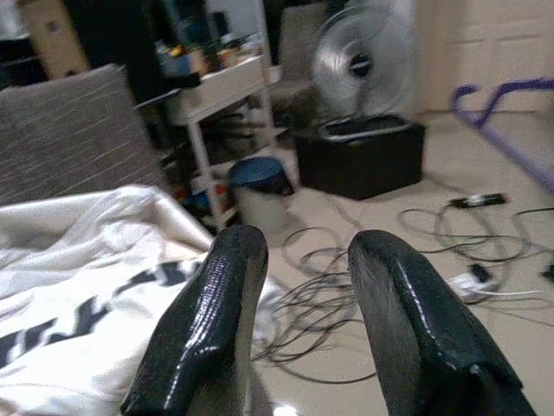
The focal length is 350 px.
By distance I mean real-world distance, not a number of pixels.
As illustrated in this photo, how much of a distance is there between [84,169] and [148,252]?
0.289 m

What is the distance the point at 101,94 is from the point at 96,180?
0.151 meters

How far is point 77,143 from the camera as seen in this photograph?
603mm

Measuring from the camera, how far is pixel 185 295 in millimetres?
67

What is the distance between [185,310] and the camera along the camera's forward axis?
6.3 cm

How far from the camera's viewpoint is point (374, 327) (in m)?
0.086

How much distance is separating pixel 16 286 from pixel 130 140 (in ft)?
0.990

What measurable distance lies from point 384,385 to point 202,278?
0.158 ft

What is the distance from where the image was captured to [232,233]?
8.9cm

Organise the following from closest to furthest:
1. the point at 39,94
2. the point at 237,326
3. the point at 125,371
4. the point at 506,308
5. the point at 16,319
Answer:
1. the point at 237,326
2. the point at 125,371
3. the point at 16,319
4. the point at 39,94
5. the point at 506,308

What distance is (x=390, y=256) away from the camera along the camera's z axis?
0.079 meters

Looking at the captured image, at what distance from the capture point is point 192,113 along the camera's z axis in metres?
1.322

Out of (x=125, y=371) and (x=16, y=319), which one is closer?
(x=125, y=371)

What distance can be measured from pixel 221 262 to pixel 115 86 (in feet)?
2.140

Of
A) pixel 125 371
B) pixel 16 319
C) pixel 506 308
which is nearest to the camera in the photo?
pixel 125 371

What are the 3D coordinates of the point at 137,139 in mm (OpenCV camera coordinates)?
(-253, -121, 629)

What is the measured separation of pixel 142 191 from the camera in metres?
0.450

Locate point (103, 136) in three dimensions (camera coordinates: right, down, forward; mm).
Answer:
(-307, -124, 614)

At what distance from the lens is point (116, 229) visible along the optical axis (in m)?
0.451

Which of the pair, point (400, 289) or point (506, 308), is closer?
point (400, 289)

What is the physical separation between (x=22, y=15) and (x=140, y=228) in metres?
0.936

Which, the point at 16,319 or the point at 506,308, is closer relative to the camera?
the point at 16,319

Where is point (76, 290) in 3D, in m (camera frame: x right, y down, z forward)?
(-0.235, 0.097, 0.407)
